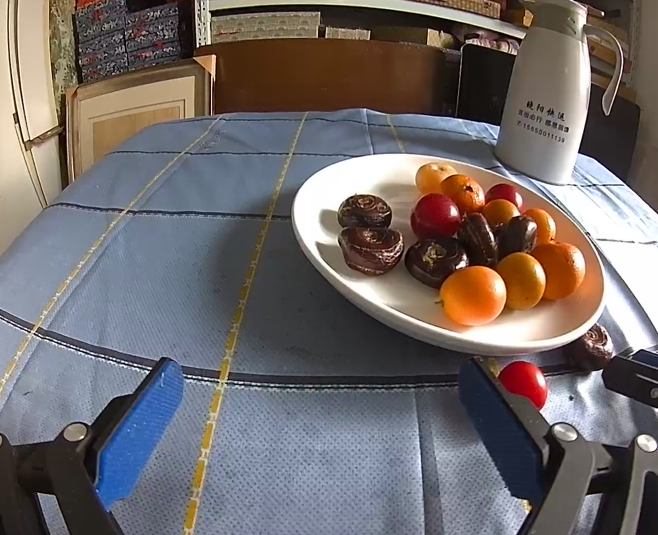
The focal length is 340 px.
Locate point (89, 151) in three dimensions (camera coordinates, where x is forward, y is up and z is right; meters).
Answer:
(1.022, 0.454, -0.931)

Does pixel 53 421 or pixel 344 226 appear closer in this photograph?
pixel 53 421

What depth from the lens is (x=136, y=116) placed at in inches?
39.28

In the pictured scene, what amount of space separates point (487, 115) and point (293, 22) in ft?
2.535

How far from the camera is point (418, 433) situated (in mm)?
150

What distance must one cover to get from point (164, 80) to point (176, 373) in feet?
3.977

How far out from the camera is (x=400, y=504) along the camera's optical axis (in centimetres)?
12.1

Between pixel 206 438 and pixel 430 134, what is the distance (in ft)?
1.826

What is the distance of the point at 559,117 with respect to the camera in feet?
1.200

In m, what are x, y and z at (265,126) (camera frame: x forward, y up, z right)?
(0.524, 0.235, -0.104)

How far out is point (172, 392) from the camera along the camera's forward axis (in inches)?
3.99

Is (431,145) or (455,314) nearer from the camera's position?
(455,314)

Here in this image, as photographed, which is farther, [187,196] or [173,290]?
[187,196]

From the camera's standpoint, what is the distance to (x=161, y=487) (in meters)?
0.118

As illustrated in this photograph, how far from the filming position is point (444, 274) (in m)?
0.207

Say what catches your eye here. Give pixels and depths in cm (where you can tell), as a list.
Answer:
- white thermos jug (549, 91): 35.8 cm
- white oval plate (325, 245)
- dark water chestnut (589, 346)
- red cherry tomato (523, 384): 14.5 cm

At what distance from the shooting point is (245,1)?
0.875 meters

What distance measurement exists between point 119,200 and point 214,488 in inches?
12.49
